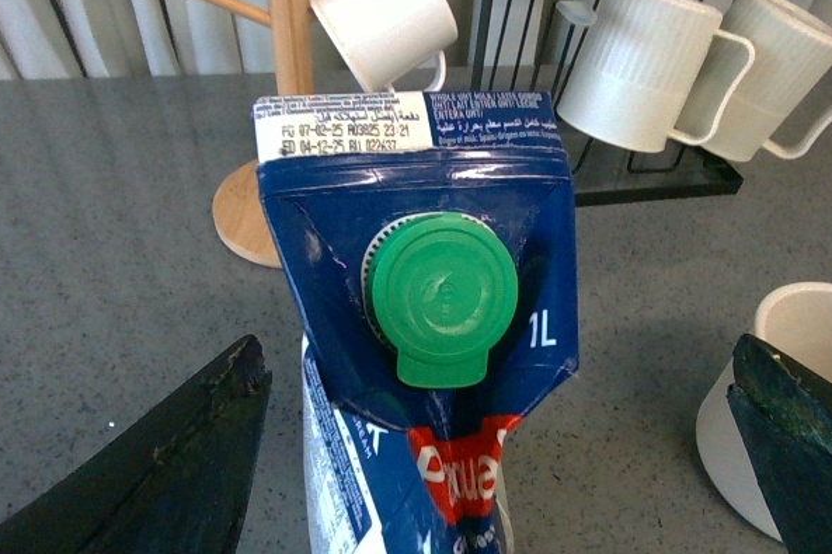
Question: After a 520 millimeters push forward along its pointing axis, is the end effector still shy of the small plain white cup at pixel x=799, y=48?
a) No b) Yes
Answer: a

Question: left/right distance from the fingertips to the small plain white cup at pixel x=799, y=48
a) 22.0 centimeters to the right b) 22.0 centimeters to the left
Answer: a

